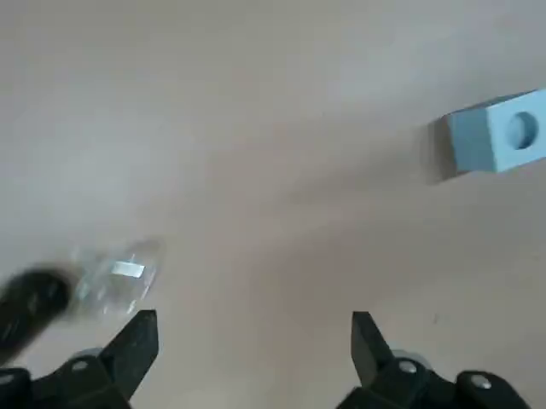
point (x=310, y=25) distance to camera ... 45.6 centimetres.
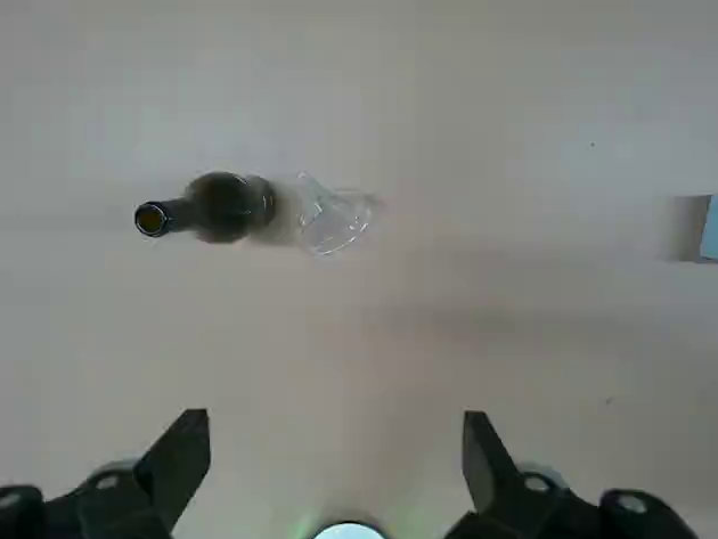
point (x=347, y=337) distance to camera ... 67.3 centimetres.
